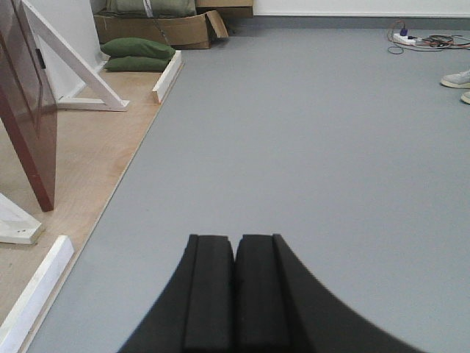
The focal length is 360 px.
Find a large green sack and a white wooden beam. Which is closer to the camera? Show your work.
Large green sack: at (120, 47), depth ≈ 247.4 cm
White wooden beam: at (18, 323), depth ≈ 98.4 cm
Compare the depths: 98.4 < 247.4
Closer to the camera: white wooden beam
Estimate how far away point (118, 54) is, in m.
2.50
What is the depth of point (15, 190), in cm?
153.0
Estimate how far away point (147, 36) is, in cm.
287.9
